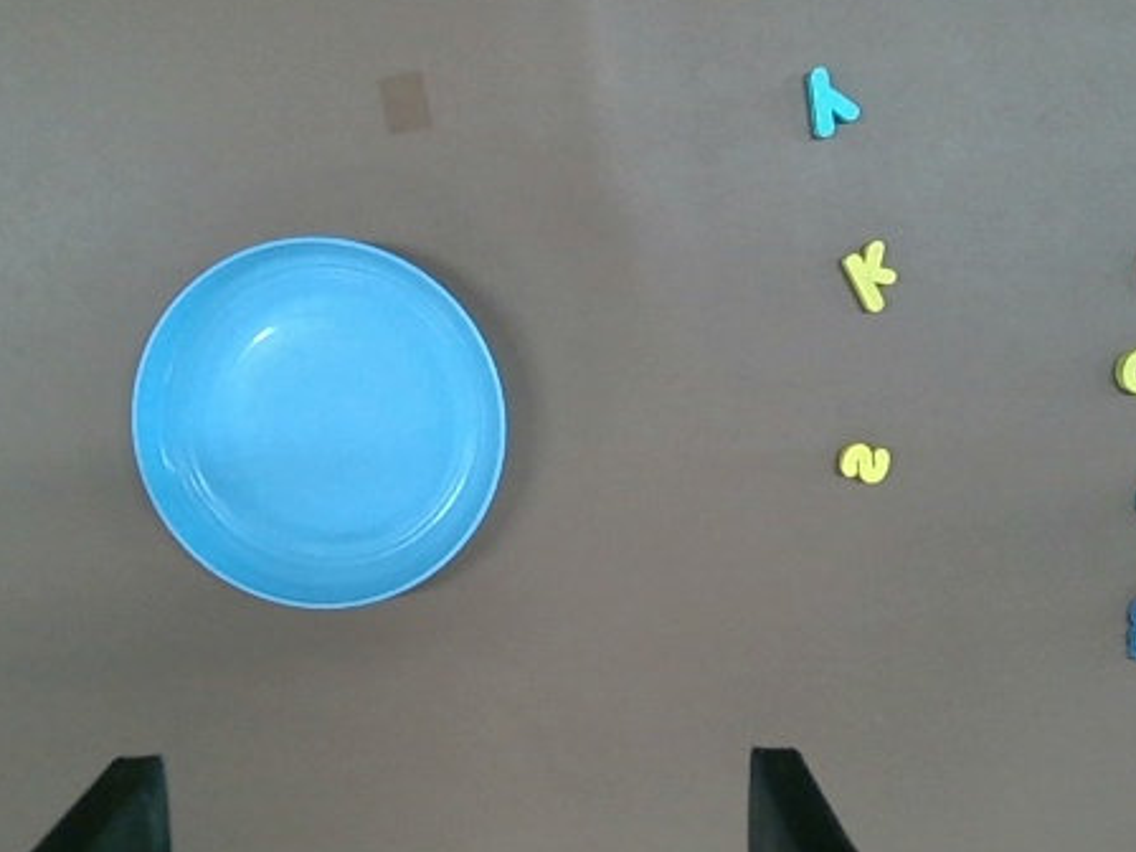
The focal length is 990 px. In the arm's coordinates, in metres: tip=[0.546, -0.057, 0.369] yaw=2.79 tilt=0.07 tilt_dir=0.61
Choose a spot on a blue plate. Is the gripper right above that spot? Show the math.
Blue plate: pixel (318, 389)
Where the gripper would land: (533, 415)
Error right in the picture ~ -0.117 m
Error up in the picture ~ 0.016 m
Picture right, in the arm's axes = (cos(yaw), sin(yaw)) = (cos(2.79), sin(2.79)) = (-0.939, 0.344)
Picture up, in the arm's axes = (-sin(yaw), cos(yaw)) = (-0.344, -0.939)
Move = error right * picture right + error up * picture up = -0.117 * (-0.939, 0.344) + 0.016 * (-0.344, -0.939) = (0.104, -0.055) m
Goal = tip + move = (0.546, -0.057) + (0.104, -0.055) = (0.650, -0.112) m
Length of the move = sqrt(0.104**2 + (-0.055)**2) = 0.118 m
Lined up (within 0.02 m)? 0.118 >= 0.02, so no
